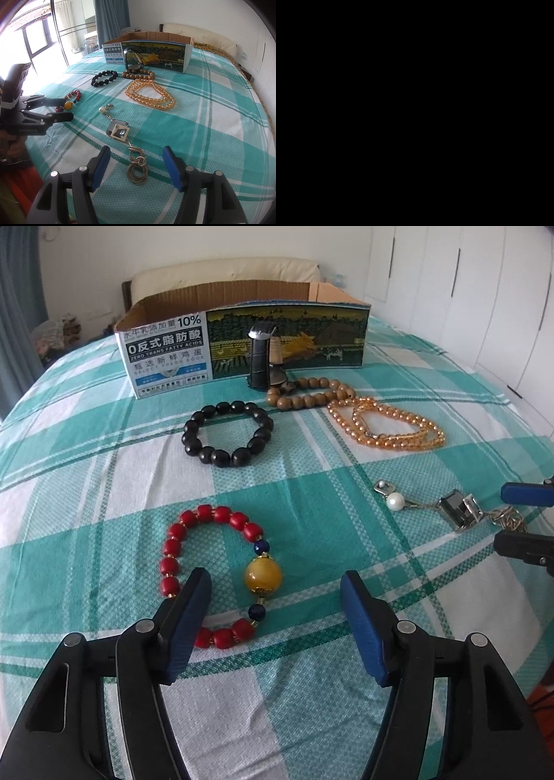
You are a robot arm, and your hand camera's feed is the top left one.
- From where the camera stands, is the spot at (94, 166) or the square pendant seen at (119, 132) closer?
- The spot at (94, 166).
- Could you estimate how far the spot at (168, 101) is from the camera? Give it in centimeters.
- That's 18.0cm.
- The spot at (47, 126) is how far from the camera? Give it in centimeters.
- Its depth is about 12.1cm.
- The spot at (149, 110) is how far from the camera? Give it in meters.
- 0.172m from the camera.
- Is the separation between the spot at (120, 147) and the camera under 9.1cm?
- no
